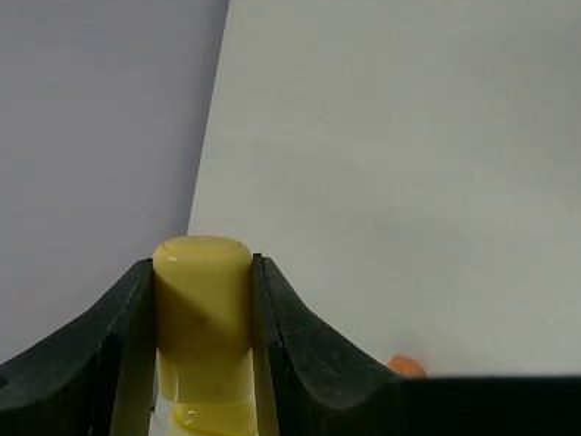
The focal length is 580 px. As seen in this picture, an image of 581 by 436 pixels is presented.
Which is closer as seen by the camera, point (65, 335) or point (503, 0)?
point (65, 335)

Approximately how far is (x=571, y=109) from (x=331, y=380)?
269mm

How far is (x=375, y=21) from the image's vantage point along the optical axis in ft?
1.414

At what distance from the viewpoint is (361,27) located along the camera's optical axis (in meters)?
0.445

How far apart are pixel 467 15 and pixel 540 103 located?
0.272 feet

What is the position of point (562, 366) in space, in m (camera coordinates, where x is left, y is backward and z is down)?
(-0.126, -0.288, 0.069)

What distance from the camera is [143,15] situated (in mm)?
606

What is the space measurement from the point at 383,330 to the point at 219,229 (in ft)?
0.829

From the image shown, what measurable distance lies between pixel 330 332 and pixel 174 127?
57.9cm

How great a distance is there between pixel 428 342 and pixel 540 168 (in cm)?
11.8

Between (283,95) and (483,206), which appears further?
(283,95)

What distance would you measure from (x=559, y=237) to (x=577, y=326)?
4.2 cm

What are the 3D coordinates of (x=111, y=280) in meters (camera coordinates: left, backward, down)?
(0.202, -0.641, 0.071)

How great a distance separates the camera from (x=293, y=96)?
51.0 cm

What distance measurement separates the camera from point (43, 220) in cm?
58.9

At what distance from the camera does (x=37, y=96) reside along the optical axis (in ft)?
1.849

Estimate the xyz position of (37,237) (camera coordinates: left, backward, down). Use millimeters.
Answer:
(267, -589, 21)

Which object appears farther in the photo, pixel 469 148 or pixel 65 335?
pixel 469 148

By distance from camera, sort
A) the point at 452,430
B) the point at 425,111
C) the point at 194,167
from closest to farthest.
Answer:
the point at 452,430 → the point at 425,111 → the point at 194,167

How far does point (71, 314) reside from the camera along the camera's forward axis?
62.4cm

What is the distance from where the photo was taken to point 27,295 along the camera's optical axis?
59.4cm

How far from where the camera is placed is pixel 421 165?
0.376 metres

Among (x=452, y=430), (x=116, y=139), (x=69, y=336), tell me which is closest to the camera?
(x=452, y=430)
